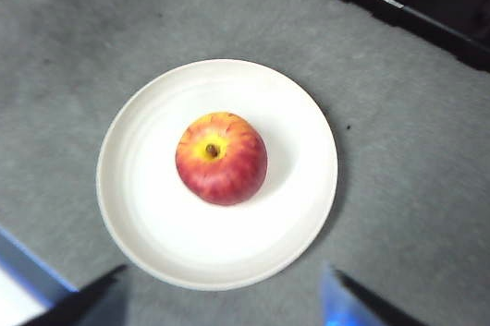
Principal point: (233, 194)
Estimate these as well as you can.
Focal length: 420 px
Where would the apple be in the camera's coordinate system (x right, y down, z forward)? Give x, y, z in centimeters.
Answer: (-0.9, -2.8, 30.5)
